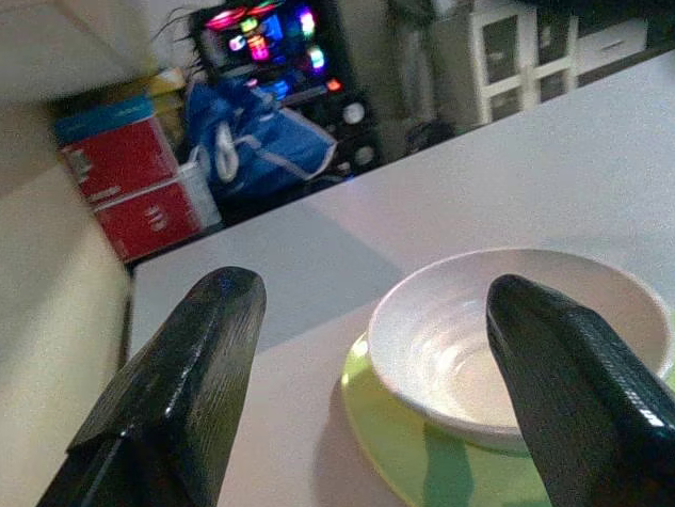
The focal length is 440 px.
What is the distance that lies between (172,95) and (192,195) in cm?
24.5

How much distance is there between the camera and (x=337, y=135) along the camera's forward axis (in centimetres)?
109.1

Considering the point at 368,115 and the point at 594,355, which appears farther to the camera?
the point at 368,115

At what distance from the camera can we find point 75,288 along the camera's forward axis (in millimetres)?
508

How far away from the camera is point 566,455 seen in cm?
7.0

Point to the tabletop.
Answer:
(550,158)

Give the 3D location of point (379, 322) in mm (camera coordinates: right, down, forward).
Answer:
(26, 43, 270)

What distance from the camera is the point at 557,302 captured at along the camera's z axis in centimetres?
7.7

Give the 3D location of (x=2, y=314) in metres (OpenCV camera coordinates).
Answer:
(-0.267, 0.049, 0.348)

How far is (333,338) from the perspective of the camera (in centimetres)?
38.6

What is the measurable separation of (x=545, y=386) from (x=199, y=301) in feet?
0.207

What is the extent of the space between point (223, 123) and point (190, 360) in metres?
0.832

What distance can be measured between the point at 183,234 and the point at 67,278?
295mm

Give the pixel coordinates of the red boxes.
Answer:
[129, 184]

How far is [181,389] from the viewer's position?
6.1 cm

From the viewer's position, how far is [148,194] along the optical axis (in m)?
0.742

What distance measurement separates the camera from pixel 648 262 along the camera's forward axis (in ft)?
1.180

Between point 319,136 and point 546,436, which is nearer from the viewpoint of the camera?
point 546,436

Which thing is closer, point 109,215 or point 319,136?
point 109,215
